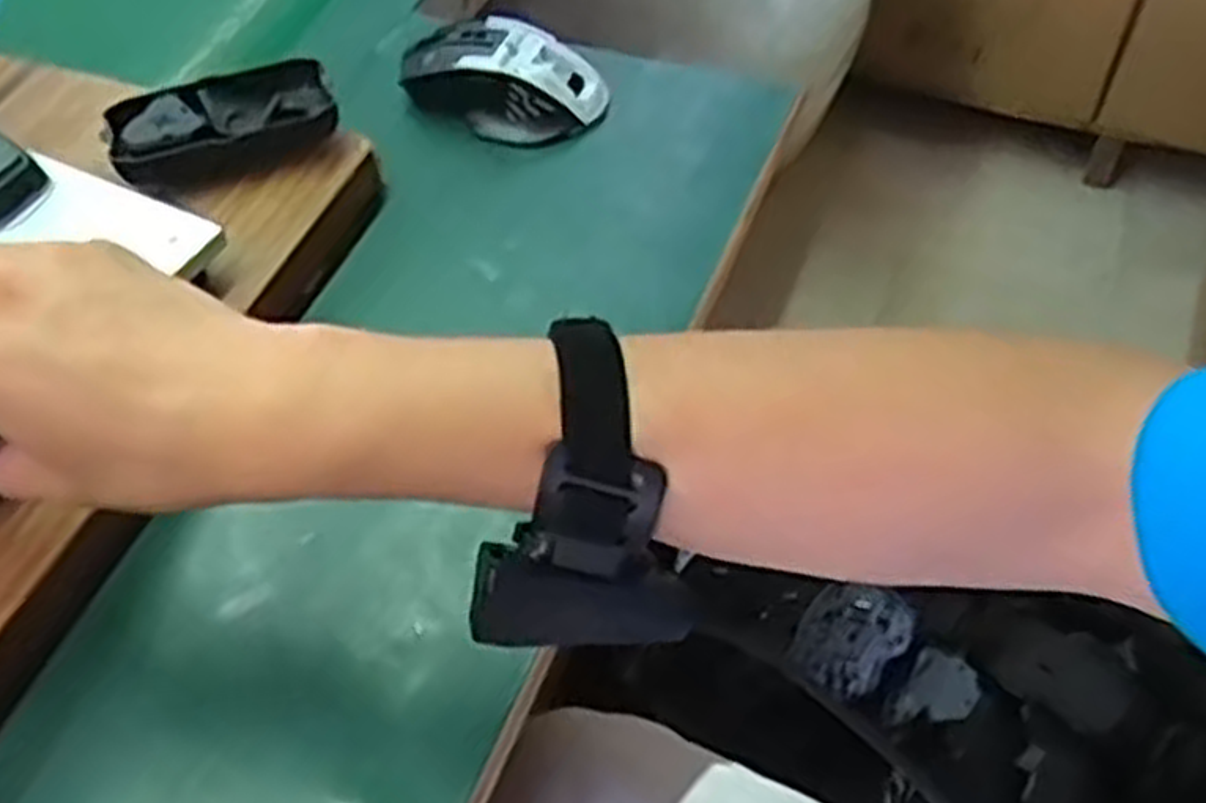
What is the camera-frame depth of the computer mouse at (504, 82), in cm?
64.2
